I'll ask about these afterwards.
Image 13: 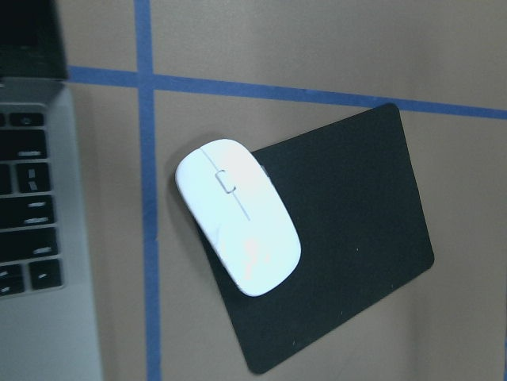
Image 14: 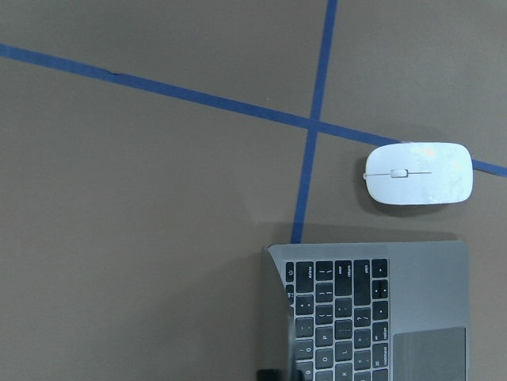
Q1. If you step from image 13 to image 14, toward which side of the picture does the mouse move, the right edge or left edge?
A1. right edge

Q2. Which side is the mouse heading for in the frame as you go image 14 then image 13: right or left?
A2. left

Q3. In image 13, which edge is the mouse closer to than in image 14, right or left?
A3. left

